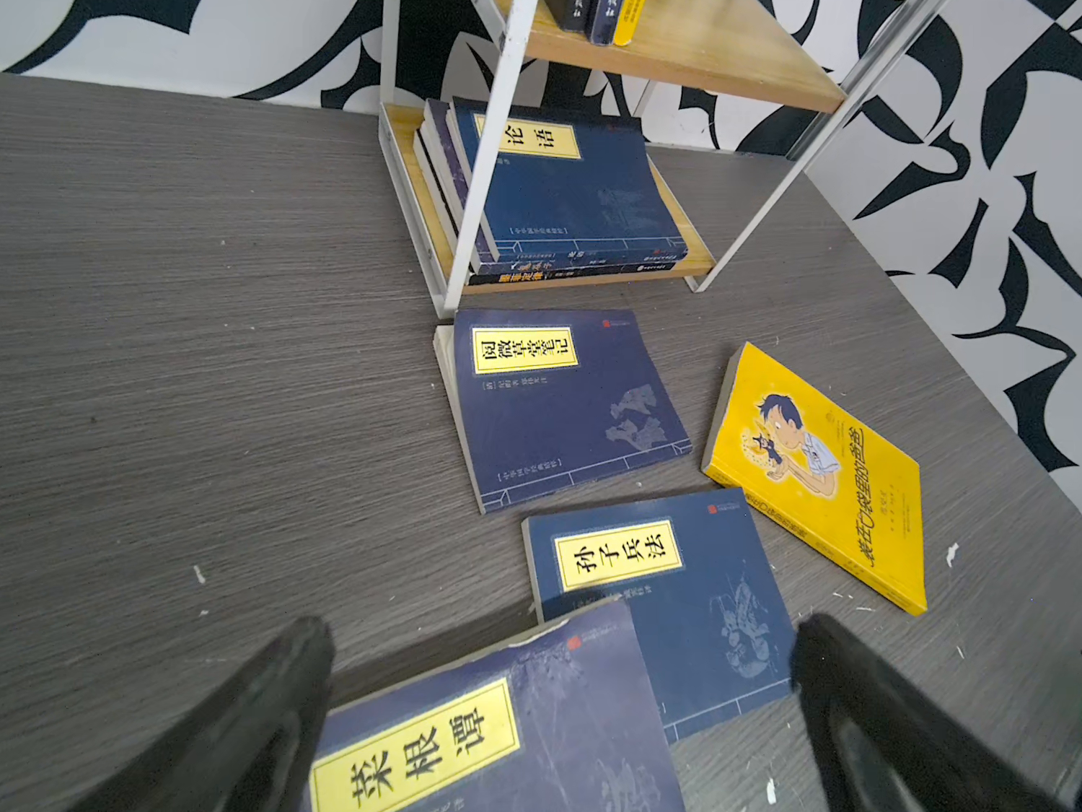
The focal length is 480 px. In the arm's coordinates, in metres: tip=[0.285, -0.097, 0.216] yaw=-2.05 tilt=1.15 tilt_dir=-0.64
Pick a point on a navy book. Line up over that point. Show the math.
Navy book: at (674, 552)
Going straight down, the gripper lands at: (426, 720)
Gap right in the image ≈ 0.161 m
Gap up in the image ≈ 0.096 m
Image right, in the arm's axes = (cos(yaw), sin(yaw)) = (cos(-2.05), sin(-2.05)) = (-0.461, -0.887)
Image up, in the arm's axes = (-sin(yaw), cos(yaw)) = (0.887, -0.461)
Move = gap right · image right + gap up · image up = 0.161 · (-0.461, -0.887) + 0.096 · (0.887, -0.461) = (0.011, -0.187) m
Target = tip + move = (0.285, -0.097) + (0.011, -0.187) = (0.296, -0.284) m
Distance to move = √(0.011² + (-0.187)²) = 0.187 m
Already lined up (within 0.02 m)? 0.187 ≥ 0.02, so no
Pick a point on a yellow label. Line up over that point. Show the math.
Yellow label: at (400, 765)
Going straight down, the gripper lands at: (426, 720)
Gap right in the image ≈ -0.009 m
Gap up in the image ≈ -0.016 m
Image right, in the arm's axes = (cos(yaw), sin(yaw)) = (cos(-2.05), sin(-2.05)) = (-0.461, -0.887)
Image up, in the arm's axes = (-sin(yaw), cos(yaw)) = (0.887, -0.461)
Move = gap right · image right + gap up · image up = -0.009 · (-0.461, -0.887) + (-0.016) · (0.887, -0.461) = (-0.010, 0.015) m
Target = tip + move = (0.285, -0.097) + (-0.010, 0.015) = (0.275, -0.082) m
Distance to move = √((-0.010)² + 0.015²) = 0.018 m
Already lined up (within 0.02 m)? 0.018 < 0.02, so yes
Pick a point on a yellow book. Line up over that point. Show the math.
Yellow book: at (819, 470)
Going straight down, the gripper lands at: (426, 720)
Gap right in the image ≈ 0.320 m
Gap up in the image ≈ 0.179 m
Image right, in the arm's axes = (cos(yaw), sin(yaw)) = (cos(-2.05), sin(-2.05)) = (-0.461, -0.887)
Image up, in the arm's axes = (-sin(yaw), cos(yaw)) = (0.887, -0.461)
Move = gap right · image right + gap up · image up = 0.320 · (-0.461, -0.887) + 0.179 · (0.887, -0.461) = (0.011, -0.366) m
Target = tip + move = (0.285, -0.097) + (0.011, -0.366) = (0.296, -0.463) m
Distance to move = √(0.011² + (-0.366)²) = 0.366 m
Already lined up (within 0.02 m)? 0.366 ≥ 0.02, so no
